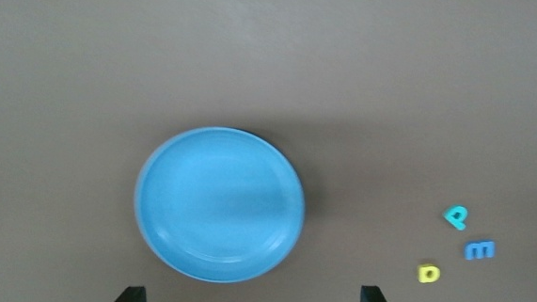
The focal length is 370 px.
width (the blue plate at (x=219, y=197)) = 19.7 cm
